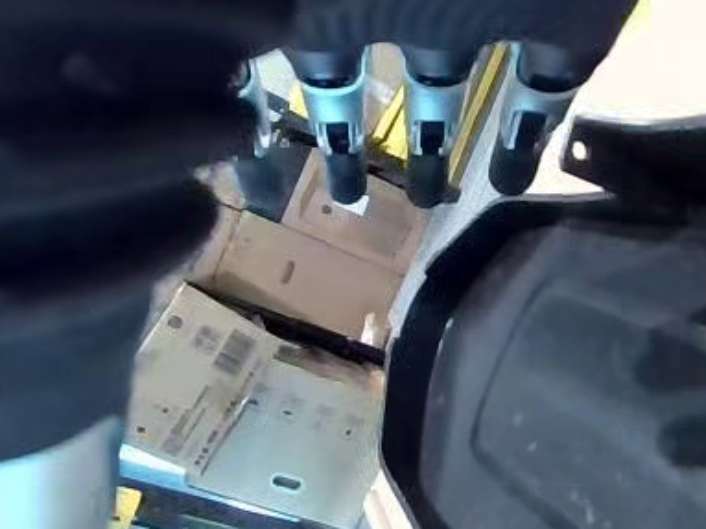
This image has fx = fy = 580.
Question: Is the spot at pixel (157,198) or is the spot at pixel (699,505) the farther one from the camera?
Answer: the spot at pixel (699,505)

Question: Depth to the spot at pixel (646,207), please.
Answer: 19.6 centimetres

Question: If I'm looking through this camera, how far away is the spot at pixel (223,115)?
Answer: 6.6 centimetres

